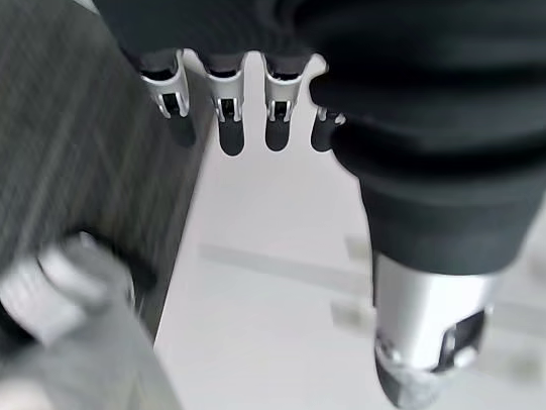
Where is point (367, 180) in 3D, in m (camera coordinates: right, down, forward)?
(0.019, -0.005, 0.063)

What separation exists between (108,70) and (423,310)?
77.3 cm

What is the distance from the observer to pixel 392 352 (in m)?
0.095

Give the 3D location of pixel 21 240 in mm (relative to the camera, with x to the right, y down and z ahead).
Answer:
(-454, 65, 569)

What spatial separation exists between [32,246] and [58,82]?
1.040 ft

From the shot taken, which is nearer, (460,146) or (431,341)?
(460,146)

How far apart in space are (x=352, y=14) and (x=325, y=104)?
0.016 metres

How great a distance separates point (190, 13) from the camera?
6.6 centimetres

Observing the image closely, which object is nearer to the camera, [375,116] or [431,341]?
[375,116]

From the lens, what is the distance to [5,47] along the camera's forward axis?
57.0cm

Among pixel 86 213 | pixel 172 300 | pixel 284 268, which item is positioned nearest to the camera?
pixel 284 268

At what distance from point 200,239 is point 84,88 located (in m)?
0.383

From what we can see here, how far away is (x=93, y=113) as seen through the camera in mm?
651

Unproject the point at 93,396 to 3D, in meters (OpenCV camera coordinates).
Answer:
(-0.109, 0.115, 0.189)

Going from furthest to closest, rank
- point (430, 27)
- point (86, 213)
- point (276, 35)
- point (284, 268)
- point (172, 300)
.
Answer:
point (172, 300), point (86, 213), point (284, 268), point (276, 35), point (430, 27)

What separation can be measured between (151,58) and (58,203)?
0.614 metres

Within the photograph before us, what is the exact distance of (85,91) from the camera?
0.643 metres

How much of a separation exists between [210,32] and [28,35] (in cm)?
73.6

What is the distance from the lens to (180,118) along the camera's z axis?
0.516ft

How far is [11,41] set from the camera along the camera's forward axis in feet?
1.889

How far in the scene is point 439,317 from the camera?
0.269 ft

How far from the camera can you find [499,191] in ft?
0.176

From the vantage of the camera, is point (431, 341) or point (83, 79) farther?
point (83, 79)
